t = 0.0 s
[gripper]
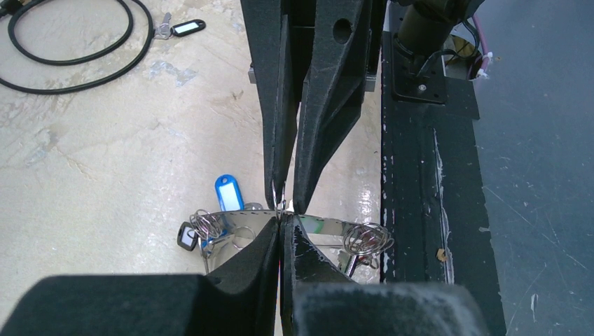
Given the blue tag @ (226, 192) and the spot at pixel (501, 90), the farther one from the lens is the spot at pixel (501, 90).
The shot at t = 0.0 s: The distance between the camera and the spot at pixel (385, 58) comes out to 41 centimeters.
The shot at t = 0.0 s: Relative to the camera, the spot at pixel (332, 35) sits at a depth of 12 centimeters.
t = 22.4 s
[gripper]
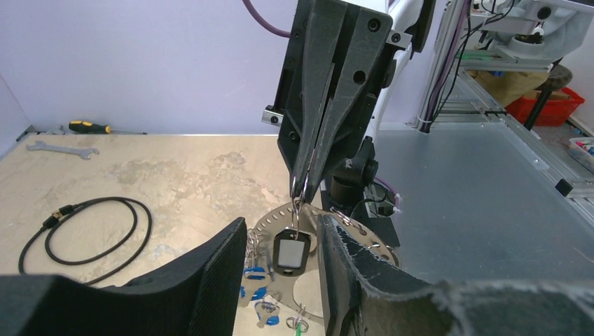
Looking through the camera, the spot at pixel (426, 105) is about 77 centimeters away.
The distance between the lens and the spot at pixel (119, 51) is 67 centimeters.
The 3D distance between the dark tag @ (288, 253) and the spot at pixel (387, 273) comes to 8 centimeters.
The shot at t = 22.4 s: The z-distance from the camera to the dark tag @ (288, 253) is 15 centimeters.
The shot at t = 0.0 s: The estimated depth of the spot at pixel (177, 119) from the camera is 34 centimeters.
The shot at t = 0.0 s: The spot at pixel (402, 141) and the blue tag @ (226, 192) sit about 21 centimeters from each other.
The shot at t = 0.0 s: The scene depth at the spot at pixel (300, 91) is 15 centimeters.
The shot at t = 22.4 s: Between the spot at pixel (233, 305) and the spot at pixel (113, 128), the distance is 86 centimeters.
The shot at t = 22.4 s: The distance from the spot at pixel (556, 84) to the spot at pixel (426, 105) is 131 centimeters.
